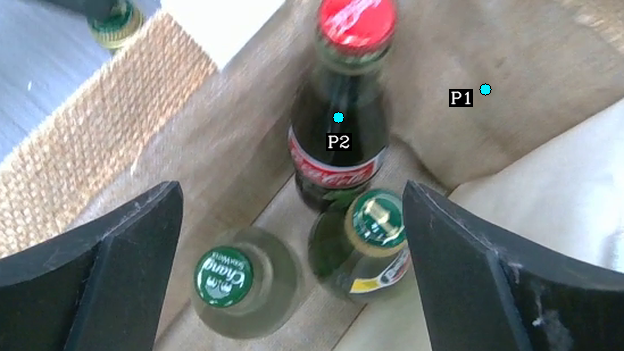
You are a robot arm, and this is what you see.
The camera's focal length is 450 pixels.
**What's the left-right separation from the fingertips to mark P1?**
Right by 10.3 centimeters

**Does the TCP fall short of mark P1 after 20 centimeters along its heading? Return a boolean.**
False

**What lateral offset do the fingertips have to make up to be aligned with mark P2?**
Right by 2.0 centimeters

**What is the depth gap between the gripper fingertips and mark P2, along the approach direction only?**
About 5.4 centimeters

